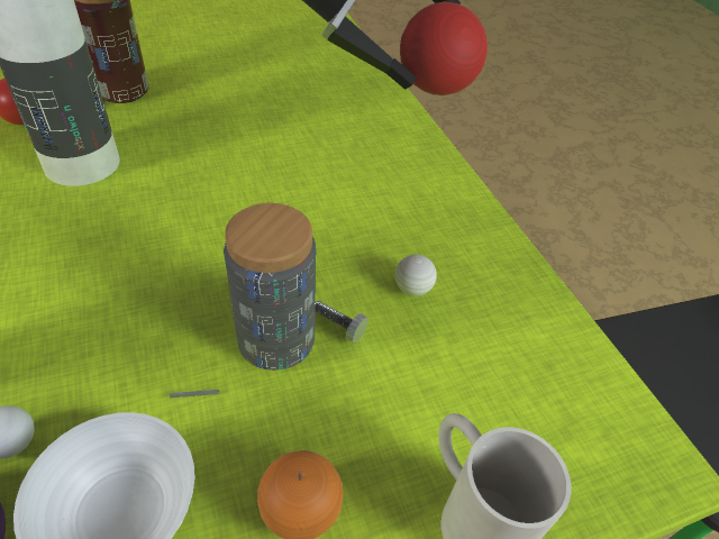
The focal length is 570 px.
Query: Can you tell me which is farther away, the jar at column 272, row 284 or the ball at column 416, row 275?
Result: ball
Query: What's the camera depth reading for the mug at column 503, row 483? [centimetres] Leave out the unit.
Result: 44.4
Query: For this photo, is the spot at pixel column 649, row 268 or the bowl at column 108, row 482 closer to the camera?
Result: bowl at column 108, row 482
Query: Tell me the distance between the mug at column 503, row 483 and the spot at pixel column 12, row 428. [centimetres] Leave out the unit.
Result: 37.8
